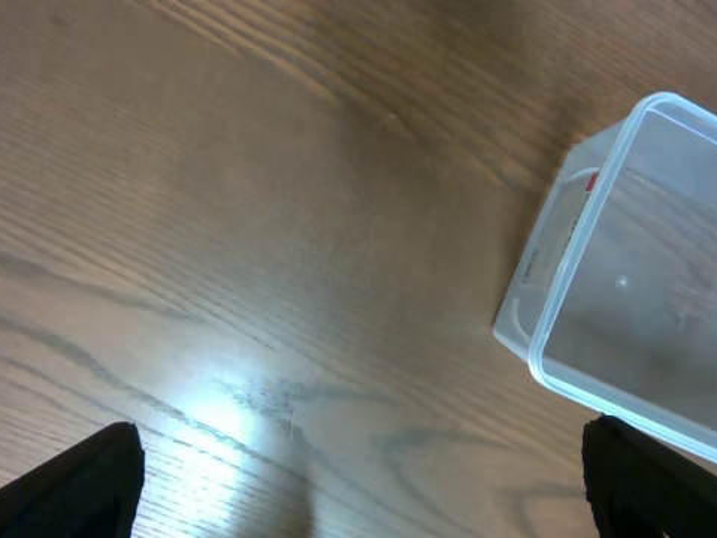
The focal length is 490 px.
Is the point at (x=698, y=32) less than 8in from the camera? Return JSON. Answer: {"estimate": false}
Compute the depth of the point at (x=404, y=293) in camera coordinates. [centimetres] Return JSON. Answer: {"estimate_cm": 35.7}
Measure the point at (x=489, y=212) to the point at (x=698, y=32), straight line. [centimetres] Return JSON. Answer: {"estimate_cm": 22.4}
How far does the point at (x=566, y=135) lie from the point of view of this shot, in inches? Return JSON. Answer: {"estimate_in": 14.3}
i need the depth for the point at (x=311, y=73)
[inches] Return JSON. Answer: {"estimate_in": 13.5}
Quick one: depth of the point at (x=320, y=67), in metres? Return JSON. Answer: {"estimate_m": 0.344}
